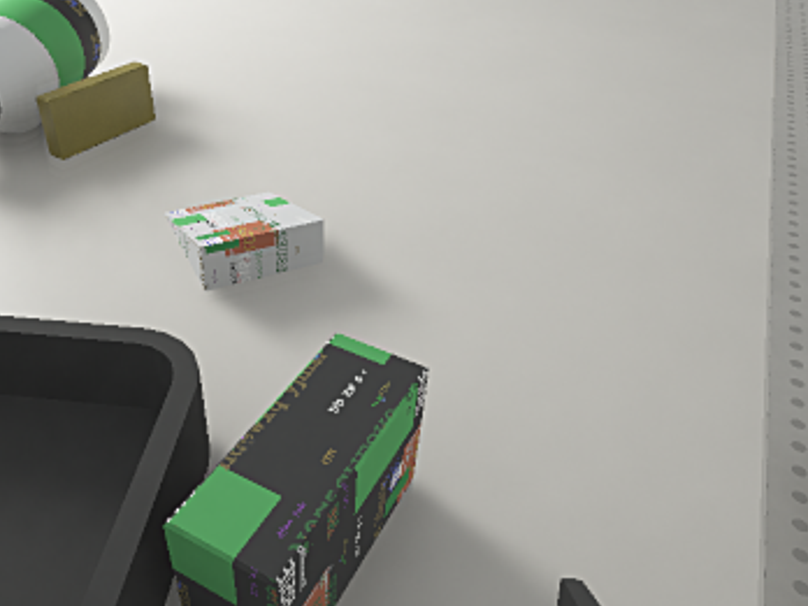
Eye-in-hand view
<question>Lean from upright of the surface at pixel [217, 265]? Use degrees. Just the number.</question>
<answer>0</answer>
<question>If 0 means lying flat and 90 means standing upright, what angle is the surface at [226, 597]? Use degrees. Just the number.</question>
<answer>90</answer>
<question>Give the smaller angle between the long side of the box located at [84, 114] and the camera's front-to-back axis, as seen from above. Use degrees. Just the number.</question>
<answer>27</answer>
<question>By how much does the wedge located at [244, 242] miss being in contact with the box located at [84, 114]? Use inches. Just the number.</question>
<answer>2.9</answer>
